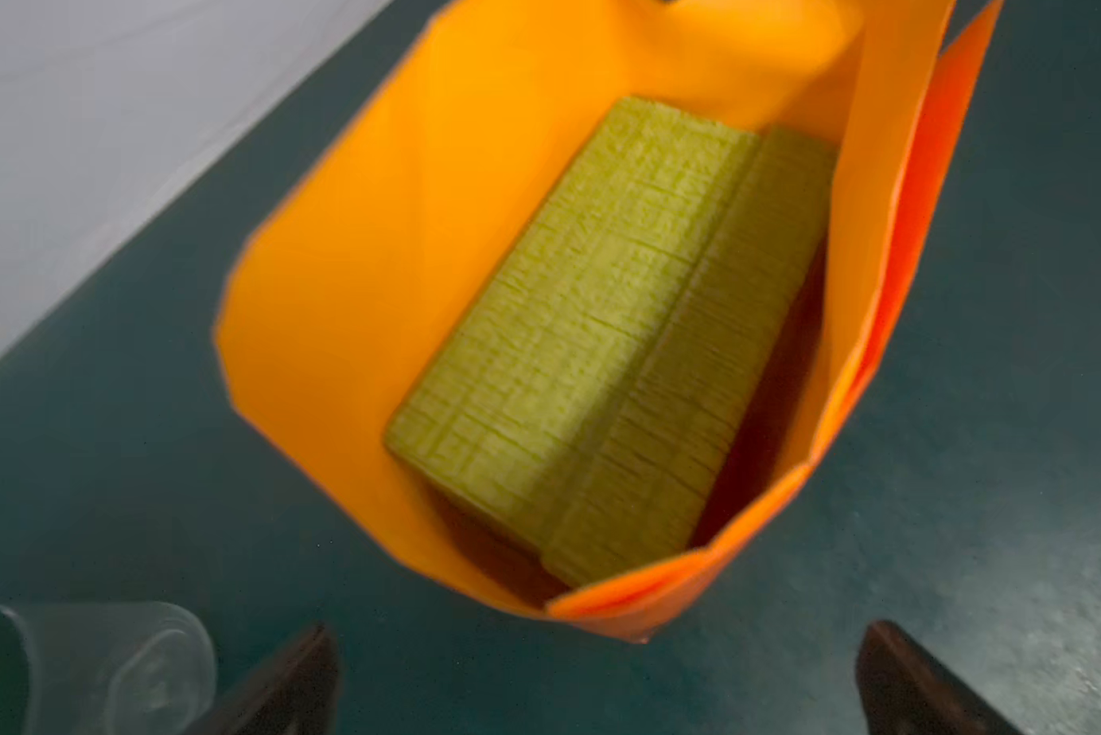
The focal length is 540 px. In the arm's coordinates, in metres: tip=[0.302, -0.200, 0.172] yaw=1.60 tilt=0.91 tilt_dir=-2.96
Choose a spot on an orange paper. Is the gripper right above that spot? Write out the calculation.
Orange paper: pixel (511, 99)
Going straight down, the gripper lands at: (670, 636)
Error right in the picture ≈ -0.028 m
Error up in the picture ≈ 0.143 m
Picture right, in the arm's axes = (cos(yaw), sin(yaw)) = (cos(1.60), sin(1.60)) = (-0.029, 1.000)
Picture up, in the arm's axes = (-sin(yaw), cos(yaw)) = (-1.000, -0.029)
Move = error right * picture right + error up * picture up = -0.028 * (-0.029, 1.000) + 0.143 * (-1.000, -0.029) = (-0.142, -0.032) m
Target = tip + move = (0.302, -0.200) + (-0.142, -0.032) = (0.160, -0.232) m
Length of the move = sqrt((-0.142)^2 + (-0.032)^2) = 0.146 m
Lined up (within 0.02 m)? 0.146 >= 0.02, so no
